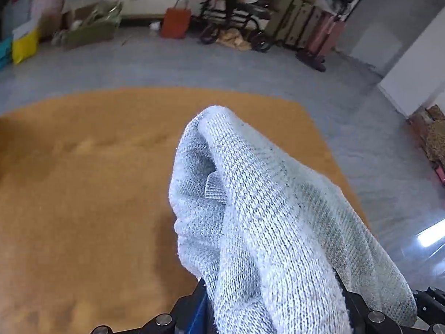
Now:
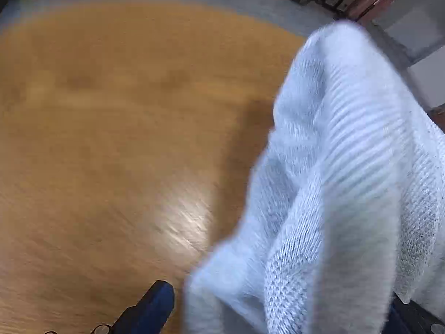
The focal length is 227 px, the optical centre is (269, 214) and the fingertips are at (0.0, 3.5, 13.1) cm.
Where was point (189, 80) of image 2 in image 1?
[167, 137]
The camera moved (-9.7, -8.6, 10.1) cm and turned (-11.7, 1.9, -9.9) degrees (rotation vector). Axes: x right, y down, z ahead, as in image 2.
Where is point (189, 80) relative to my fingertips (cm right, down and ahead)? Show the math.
In image 1: (167, 137)
Lens distortion: too large to triangulate
Depth by eye ≈ 19.8 cm
Right of the camera ≈ -8.4 cm
Down from the camera ≈ -14.1 cm
From the fingertips = (right, down, depth) - fingertips = (-8.4, -14.1, 19.8) - (0.0, 3.5, 13.1) = (-8.4, -17.6, 6.7) cm
Between the fingers? no
